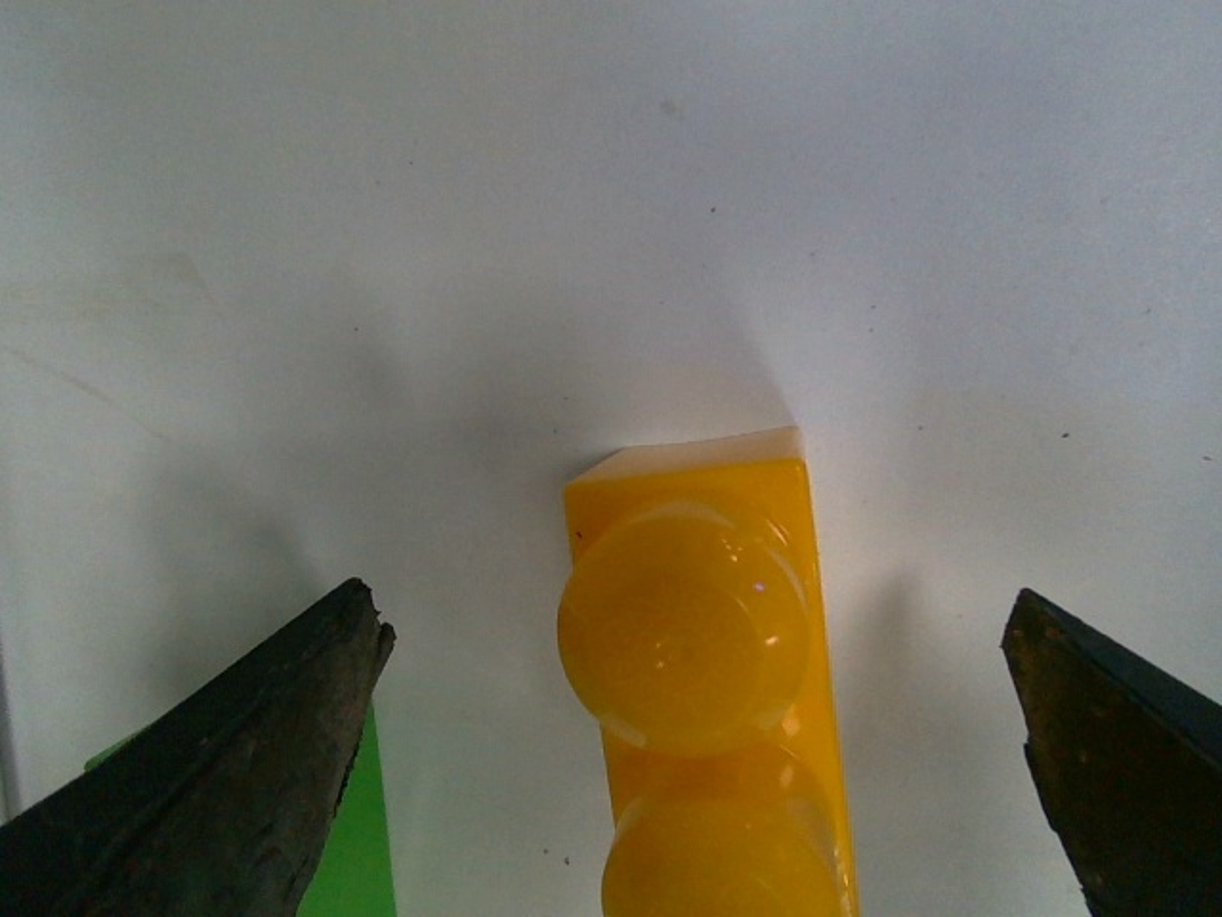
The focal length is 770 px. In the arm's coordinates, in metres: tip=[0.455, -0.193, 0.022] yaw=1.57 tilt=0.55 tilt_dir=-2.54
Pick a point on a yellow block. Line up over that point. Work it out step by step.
Yellow block: at (690, 629)
Spot straight below the gripper: (687, 607)
Offset right in the image ≈ 0.006 m
Offset up in the image ≈ 0.004 m
Image right, in the arm's axes = (cos(yaw), sin(yaw)) = (cos(1.57), sin(1.57)) = (0.001, 1.000)
Image up, in the arm's axes = (-sin(yaw), cos(yaw)) = (-1.000, 0.001)
Move = offset right × image right + offset up × image up = 0.006 × (0.001, 1.000) + 0.004 × (-1.000, 0.001) = (-0.004, 0.006) m
Target = tip + move = (0.455, -0.193) + (-0.004, 0.006) = (0.451, -0.187) m
Length of the move = √((-0.004)² + 0.006²) = 0.007 m
Lined up before the move (within 0.02 m)? 0.007 < 0.02, so yes
